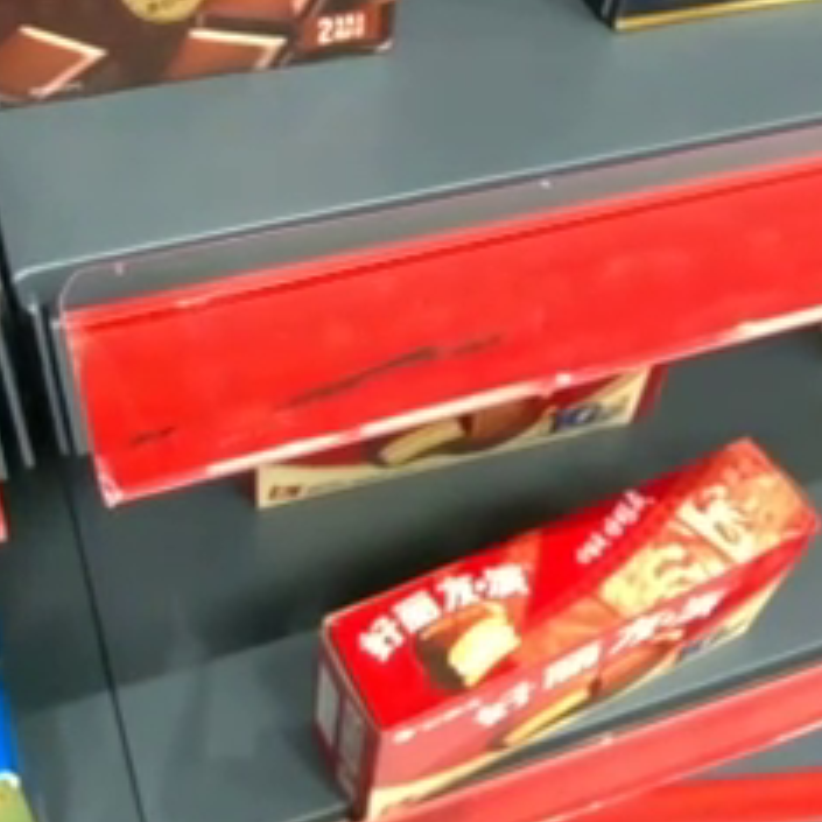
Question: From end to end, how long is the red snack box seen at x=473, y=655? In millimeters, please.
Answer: Around 238 mm long.

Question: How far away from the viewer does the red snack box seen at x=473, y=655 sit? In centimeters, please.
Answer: 46.3 cm from the camera.

